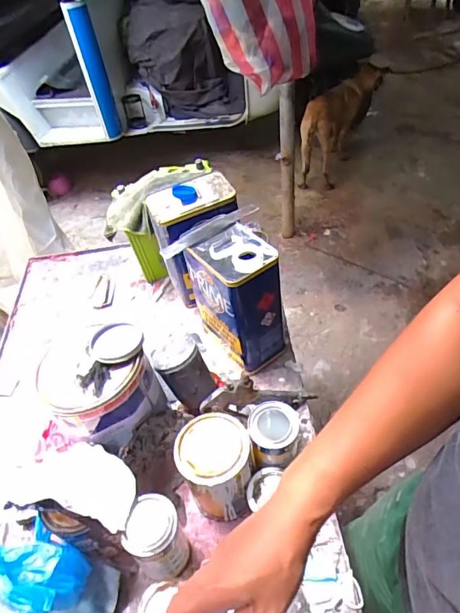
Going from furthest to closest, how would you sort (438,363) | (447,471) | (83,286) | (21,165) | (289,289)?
(289,289)
(21,165)
(83,286)
(438,363)
(447,471)

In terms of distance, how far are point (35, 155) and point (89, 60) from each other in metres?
0.676

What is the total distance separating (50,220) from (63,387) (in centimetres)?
97.5

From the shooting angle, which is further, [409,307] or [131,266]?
[409,307]

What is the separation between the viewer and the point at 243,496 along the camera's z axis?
0.681 meters

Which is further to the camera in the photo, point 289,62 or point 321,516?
point 289,62

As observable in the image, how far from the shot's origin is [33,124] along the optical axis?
237.9cm

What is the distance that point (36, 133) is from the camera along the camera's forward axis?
239.6 cm

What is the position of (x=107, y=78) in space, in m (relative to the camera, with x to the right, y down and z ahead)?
(-0.617, -1.147, 2.265)

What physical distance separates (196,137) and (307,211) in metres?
0.774

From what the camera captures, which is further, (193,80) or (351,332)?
(193,80)

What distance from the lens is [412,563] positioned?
1.253 feet

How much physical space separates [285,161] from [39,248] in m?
1.103

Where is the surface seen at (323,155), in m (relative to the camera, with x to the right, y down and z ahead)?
(0.551, -0.881, 2.619)

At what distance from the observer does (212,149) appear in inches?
108.62

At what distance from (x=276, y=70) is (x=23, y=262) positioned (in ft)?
3.459

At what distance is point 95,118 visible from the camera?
2451 millimetres

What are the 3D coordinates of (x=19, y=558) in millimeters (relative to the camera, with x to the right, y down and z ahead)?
(-262, 313, 578)

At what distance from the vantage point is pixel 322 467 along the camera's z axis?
1.304ft

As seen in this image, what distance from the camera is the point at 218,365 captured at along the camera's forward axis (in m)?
0.897

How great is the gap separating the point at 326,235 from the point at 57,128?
60.77 inches

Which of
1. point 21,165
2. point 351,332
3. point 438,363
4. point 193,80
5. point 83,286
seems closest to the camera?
point 438,363

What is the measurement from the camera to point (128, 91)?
96.71 inches
